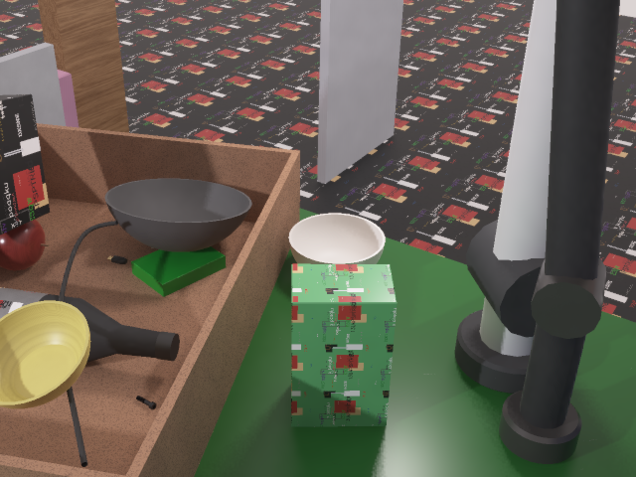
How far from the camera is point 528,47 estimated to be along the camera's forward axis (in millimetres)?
741

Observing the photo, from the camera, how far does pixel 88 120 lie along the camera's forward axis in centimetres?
303.2

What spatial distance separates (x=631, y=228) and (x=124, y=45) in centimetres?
270.4

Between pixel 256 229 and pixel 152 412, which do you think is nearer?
pixel 152 412

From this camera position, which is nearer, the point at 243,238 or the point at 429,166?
the point at 243,238

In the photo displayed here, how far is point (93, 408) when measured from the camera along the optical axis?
853 millimetres

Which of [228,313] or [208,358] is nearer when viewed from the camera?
[208,358]

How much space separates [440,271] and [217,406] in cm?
38.8

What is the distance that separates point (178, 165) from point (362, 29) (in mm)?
1839

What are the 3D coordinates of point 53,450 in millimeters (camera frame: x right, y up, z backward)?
(-260, -208, -803)

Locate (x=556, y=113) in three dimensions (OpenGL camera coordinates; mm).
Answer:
(189, 99, -648)

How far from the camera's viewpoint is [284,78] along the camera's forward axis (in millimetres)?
3874

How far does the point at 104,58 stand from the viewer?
9.858 ft

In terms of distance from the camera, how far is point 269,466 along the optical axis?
2.609 ft

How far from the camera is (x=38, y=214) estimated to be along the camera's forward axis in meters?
1.014

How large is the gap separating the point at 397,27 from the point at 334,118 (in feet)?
1.588

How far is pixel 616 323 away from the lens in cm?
100.1
